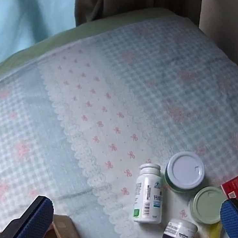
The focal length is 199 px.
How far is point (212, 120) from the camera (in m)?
0.427
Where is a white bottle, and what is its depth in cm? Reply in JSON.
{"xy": [147, 195], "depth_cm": 32.5}
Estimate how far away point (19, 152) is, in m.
0.390
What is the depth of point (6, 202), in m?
0.346
